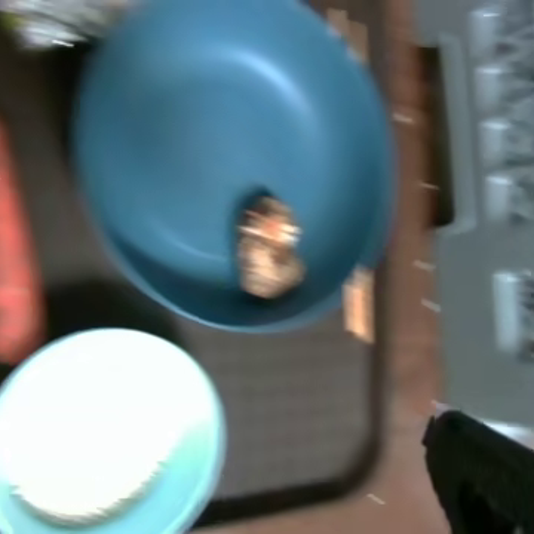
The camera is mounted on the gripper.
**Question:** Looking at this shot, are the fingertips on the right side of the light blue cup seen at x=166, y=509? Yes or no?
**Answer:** Yes.

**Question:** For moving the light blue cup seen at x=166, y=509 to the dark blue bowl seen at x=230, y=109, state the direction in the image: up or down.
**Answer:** up

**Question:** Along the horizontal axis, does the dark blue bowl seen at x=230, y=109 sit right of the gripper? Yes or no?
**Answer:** Yes.

